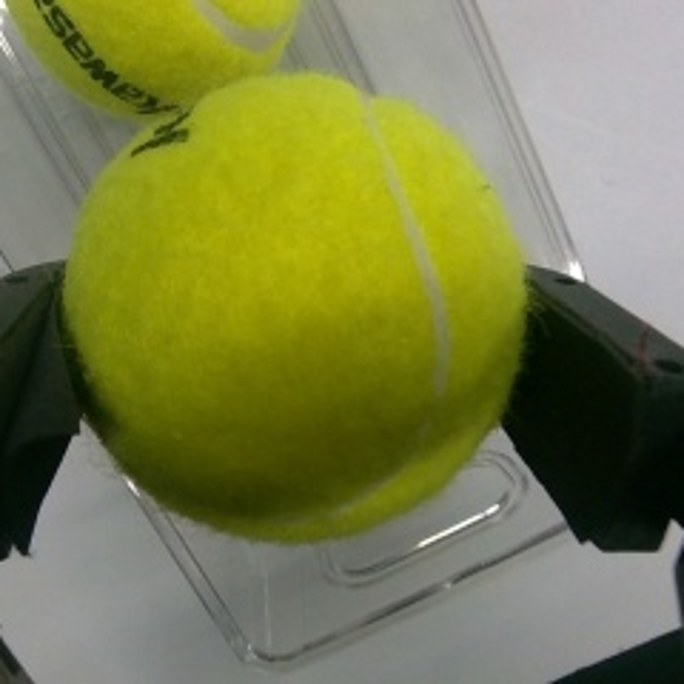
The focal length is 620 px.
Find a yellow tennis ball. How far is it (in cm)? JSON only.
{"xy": [141, 55], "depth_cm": 11.8}
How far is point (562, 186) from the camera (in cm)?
18.7
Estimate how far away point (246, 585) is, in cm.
21.6
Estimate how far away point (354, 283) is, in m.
0.072
